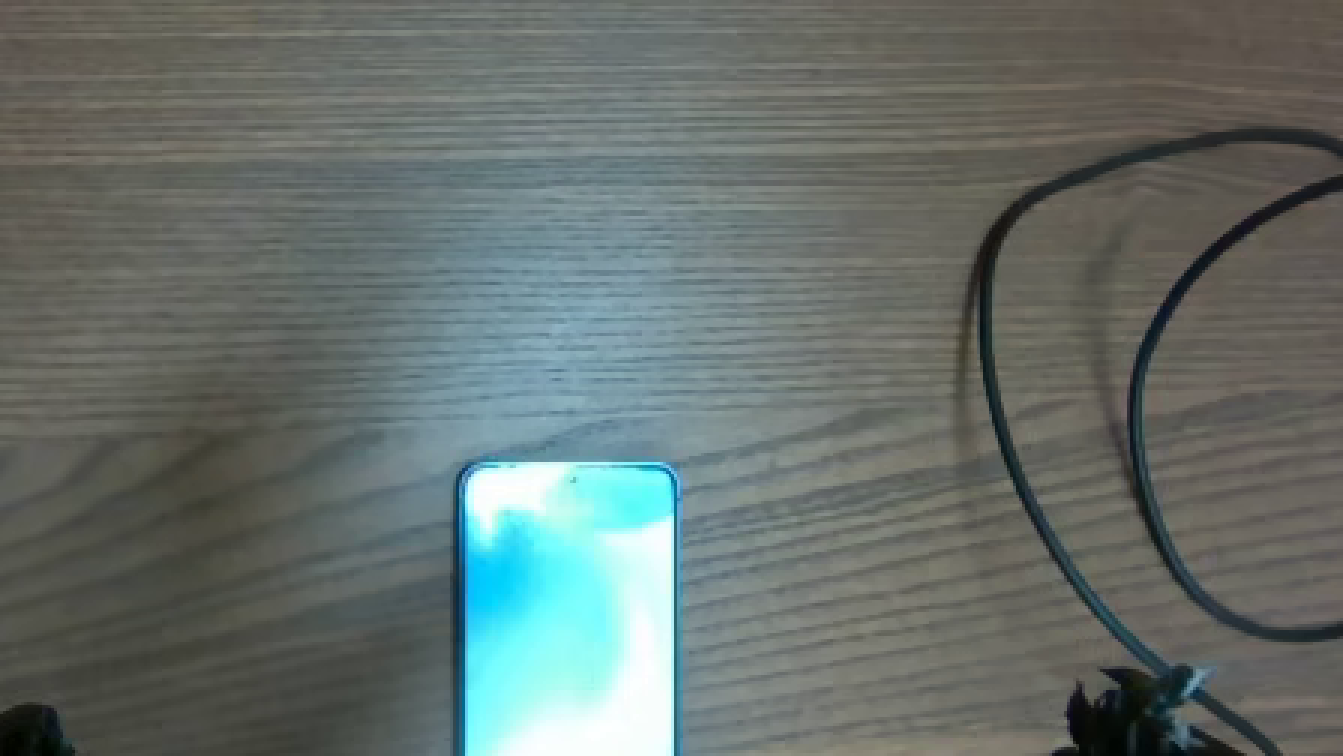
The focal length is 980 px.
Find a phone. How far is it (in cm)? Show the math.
Pixel: (568, 523)
Edge pixels: (460, 702), (675, 702)
Apparent size = 675 - 460 = 215 px
Physical size ≈ 7.3 cm
Depth = focal length * physical size / apparent size = 980 * 7.3 / 215 = 33.3 cm
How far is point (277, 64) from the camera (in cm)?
32.9
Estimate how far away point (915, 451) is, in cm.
35.9
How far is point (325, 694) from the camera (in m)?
0.323
